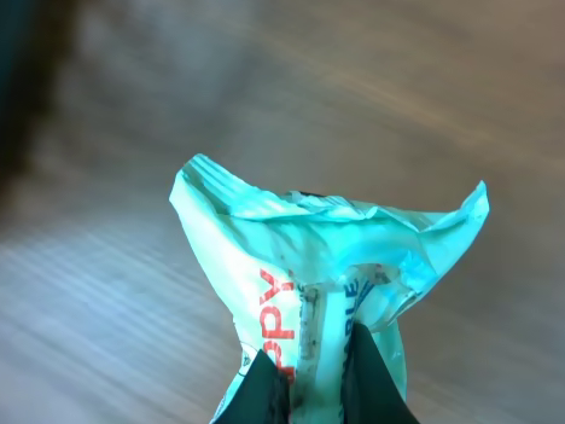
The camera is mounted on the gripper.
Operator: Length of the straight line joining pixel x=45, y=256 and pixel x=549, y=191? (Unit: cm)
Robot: About 29.4 cm apart.
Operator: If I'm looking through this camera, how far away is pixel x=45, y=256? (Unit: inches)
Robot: The depth is 10.0 in.
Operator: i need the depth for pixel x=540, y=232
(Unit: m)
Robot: 0.195 m from the camera.
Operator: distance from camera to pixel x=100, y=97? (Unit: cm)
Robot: The camera is 23.4 cm from pixel x=100, y=97.
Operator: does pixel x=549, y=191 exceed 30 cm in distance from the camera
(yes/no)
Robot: no
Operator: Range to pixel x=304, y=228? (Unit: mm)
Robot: Estimated at 96 mm.
